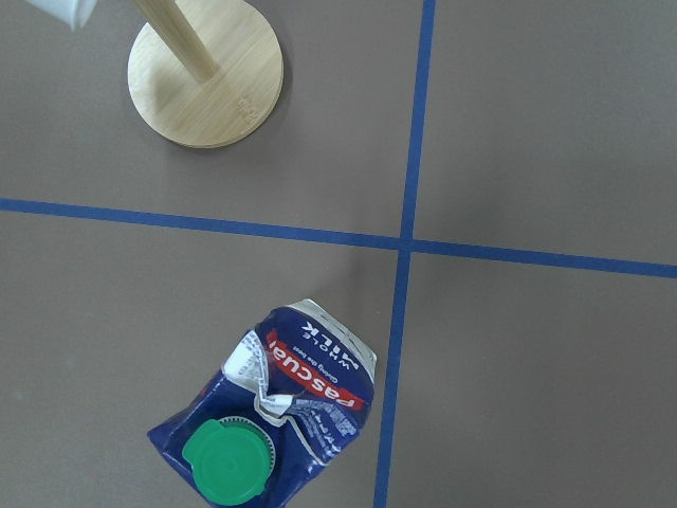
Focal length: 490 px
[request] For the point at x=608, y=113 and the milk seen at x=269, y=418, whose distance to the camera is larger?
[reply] point at x=608, y=113
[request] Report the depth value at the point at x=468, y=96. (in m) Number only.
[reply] 0.394
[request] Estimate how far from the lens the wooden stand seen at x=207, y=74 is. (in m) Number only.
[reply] 0.384
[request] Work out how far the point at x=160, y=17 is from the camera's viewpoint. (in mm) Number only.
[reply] 301
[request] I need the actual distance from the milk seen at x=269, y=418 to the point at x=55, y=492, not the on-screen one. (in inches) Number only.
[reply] 12.0
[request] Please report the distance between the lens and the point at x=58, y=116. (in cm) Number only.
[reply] 41.3
